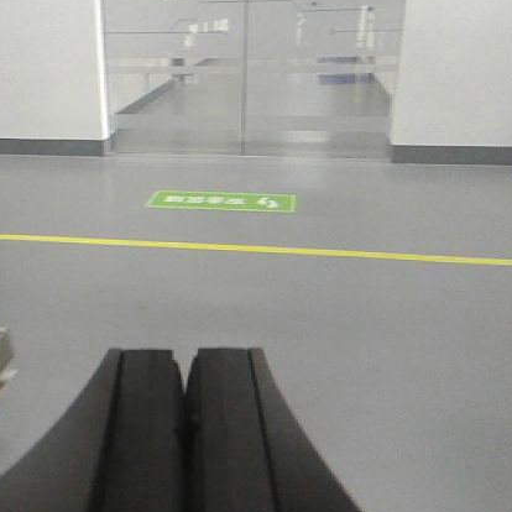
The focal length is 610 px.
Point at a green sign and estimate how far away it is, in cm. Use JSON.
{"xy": [165, 198], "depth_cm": 320.3}
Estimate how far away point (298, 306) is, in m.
2.054
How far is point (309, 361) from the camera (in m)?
1.745
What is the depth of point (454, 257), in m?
2.358
